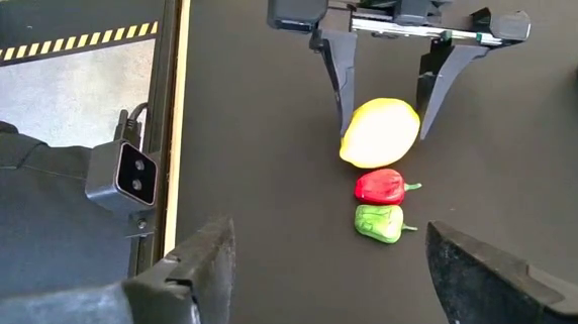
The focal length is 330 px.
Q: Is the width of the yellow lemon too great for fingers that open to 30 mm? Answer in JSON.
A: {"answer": true}
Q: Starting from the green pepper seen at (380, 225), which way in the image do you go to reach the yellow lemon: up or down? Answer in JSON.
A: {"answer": "up"}
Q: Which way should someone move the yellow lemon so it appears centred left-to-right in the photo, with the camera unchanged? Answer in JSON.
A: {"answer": "left"}
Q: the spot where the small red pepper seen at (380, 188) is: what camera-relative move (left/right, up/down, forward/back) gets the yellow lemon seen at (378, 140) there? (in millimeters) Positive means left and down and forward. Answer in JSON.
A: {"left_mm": -2, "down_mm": 37, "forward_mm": 0}
